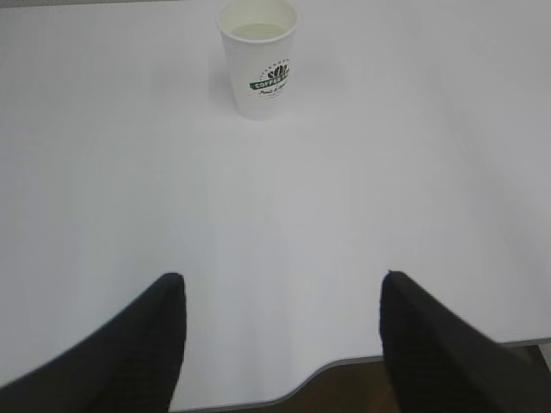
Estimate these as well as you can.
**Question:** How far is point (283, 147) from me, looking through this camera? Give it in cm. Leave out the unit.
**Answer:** 47.0

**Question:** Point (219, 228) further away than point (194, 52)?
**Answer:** No.

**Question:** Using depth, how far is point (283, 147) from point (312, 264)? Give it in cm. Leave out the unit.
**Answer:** 14.8

